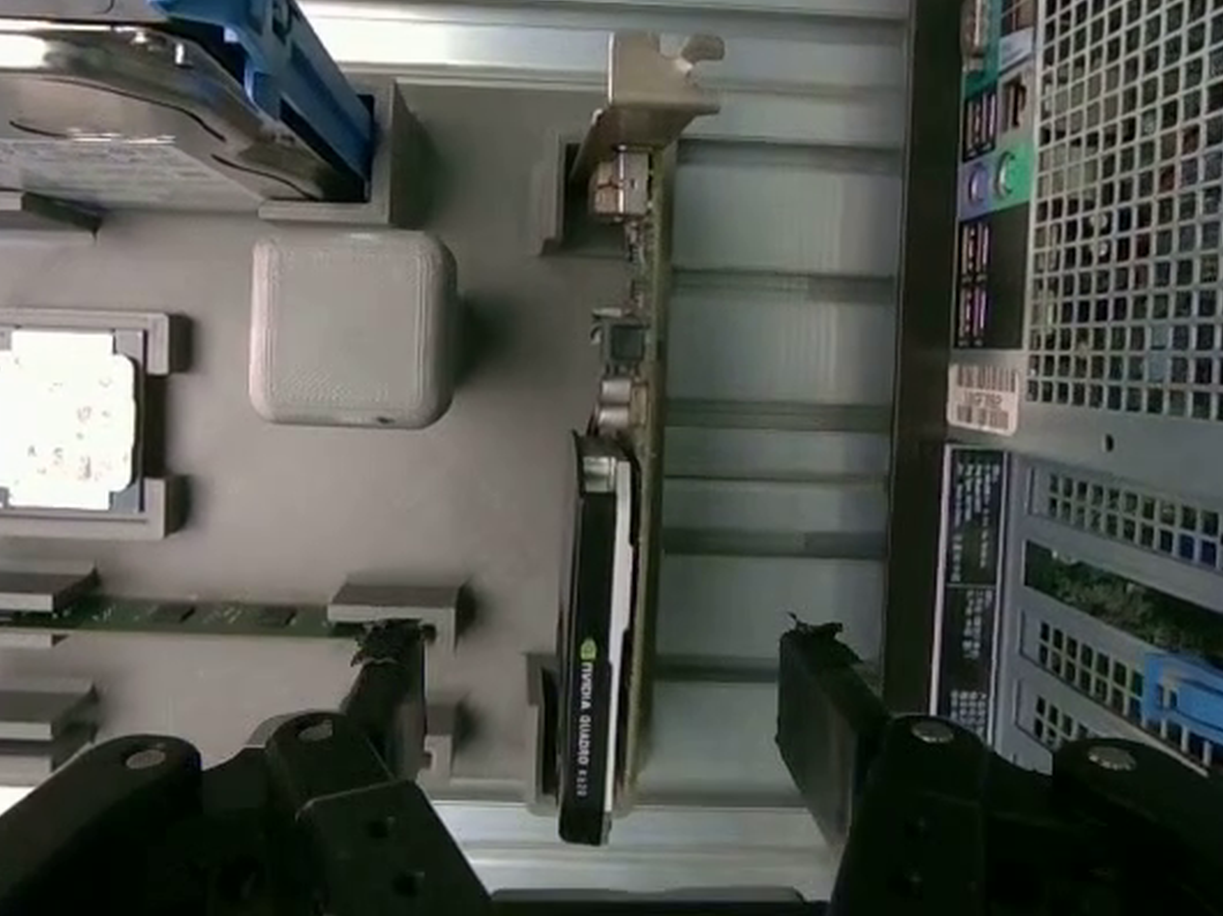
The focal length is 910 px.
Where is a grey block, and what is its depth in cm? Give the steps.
Pixel: (351, 326)
Edge pixels: (250, 324), (450, 330)
Span in pixels = sqrt((450 - 250)^2 + (330 - 324)^2) = 200 px
Physical span ≈ 2.9 cm
Distance from the camera = focal length * physical span / span in pixels = 910 * 2.9 / 200 = 13.2 cm
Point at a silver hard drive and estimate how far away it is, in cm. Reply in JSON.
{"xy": [72, 74], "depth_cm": 12.7}
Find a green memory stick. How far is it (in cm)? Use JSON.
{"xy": [164, 614], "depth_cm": 25.7}
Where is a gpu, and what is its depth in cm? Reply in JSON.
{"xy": [621, 506], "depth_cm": 19.6}
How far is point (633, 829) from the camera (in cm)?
28.0
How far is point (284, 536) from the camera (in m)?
0.270
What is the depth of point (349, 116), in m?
0.208
